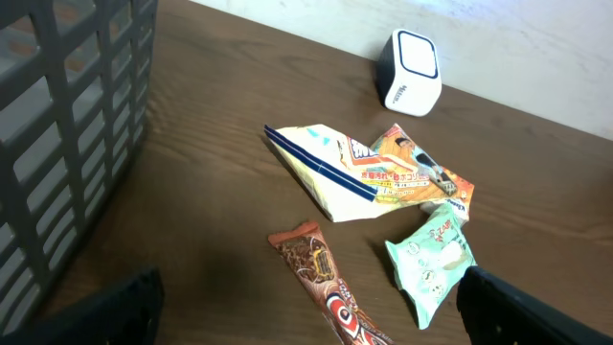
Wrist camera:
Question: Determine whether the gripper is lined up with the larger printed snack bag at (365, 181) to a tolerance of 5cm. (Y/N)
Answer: N

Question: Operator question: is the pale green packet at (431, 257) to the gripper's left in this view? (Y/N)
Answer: N

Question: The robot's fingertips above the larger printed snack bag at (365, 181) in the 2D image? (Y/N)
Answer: N.

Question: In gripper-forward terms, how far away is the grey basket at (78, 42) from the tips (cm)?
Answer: Looking down the gripper's axis, the fingertips are behind the grey basket at (78, 42) by 6.0cm.

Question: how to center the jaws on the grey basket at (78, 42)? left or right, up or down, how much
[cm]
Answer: Relative to where the gripper currently aims, the grey basket at (78, 42) lies 8.9cm left and 6.5cm up.

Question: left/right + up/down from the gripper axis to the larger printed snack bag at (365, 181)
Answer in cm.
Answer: The sideways and vertical offset from the gripper's axis to the larger printed snack bag at (365, 181) is 5.6cm right and 6.9cm down.

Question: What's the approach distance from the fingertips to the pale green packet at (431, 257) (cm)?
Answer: The pale green packet at (431, 257) lies ahead of the gripper tips, along the gripper axis, by 16.1cm.

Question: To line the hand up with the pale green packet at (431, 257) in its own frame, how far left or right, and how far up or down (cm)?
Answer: Aligning the claw with the pale green packet at (431, 257) in the gripper's frame takes 11.9cm right and 13.1cm down.

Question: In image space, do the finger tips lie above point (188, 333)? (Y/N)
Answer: Y.

